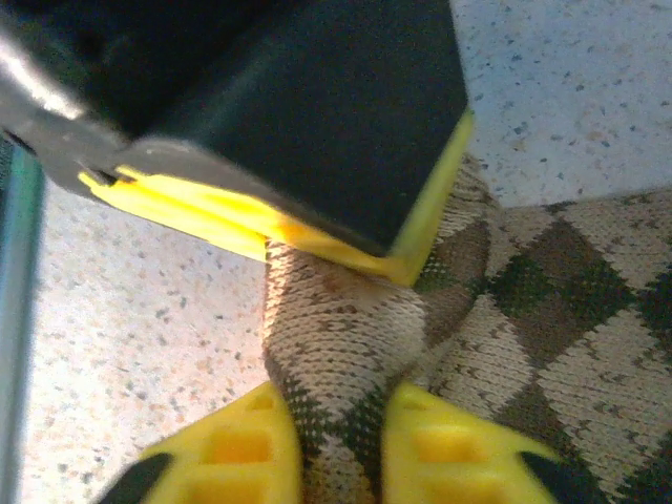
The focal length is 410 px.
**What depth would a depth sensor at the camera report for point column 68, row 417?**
approximately 0.150 m

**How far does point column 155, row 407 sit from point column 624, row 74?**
approximately 0.179 m

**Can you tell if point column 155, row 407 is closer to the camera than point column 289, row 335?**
no

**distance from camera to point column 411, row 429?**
approximately 0.070 m

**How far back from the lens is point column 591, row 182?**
approximately 0.110 m

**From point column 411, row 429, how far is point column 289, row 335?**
approximately 0.029 m

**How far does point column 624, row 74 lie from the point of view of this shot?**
approximately 0.119 m

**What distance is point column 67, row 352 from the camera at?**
approximately 0.164 m

